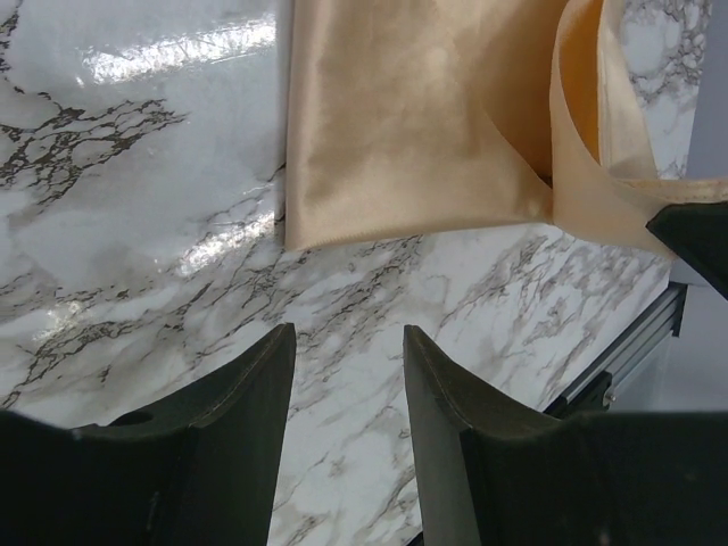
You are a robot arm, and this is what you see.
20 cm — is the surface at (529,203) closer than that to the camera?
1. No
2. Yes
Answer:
1.
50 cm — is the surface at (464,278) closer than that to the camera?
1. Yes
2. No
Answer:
1.
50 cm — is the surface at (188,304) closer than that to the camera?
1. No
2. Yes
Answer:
2.
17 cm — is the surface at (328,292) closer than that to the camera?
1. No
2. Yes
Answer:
1.
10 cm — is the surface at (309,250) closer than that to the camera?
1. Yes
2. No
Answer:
2.
